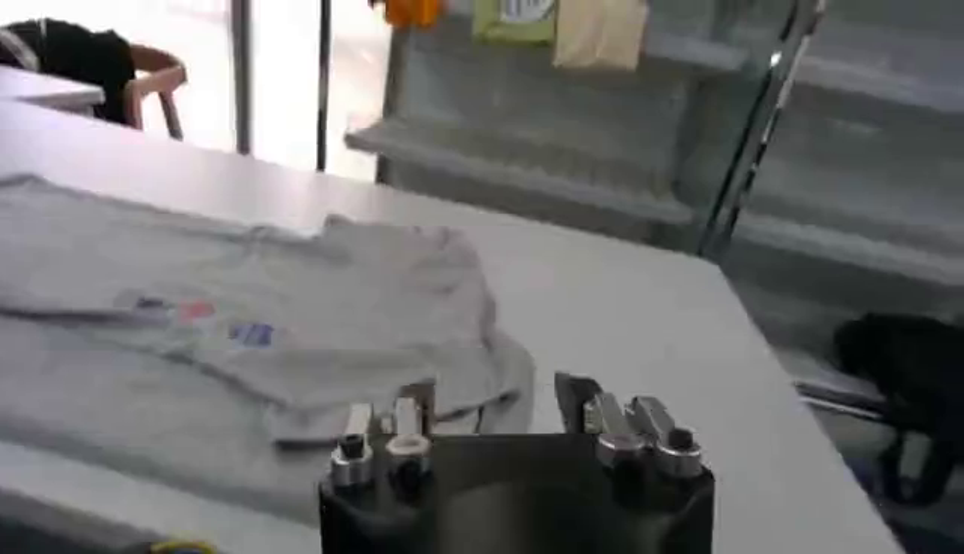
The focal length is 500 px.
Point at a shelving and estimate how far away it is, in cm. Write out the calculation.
Location: (564, 173)
Edge pixels: (363, 128), (676, 199)
Apparent size = √((676 − 363)² + (199 − 128)²) = 321 px
Real size ≈ 86.3 cm
Distance from the camera = focal length × real size / apparent size = 500 × 86.3 / 321 = 134.4 cm
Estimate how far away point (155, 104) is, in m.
1.965
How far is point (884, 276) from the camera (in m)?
1.497
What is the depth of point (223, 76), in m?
1.928
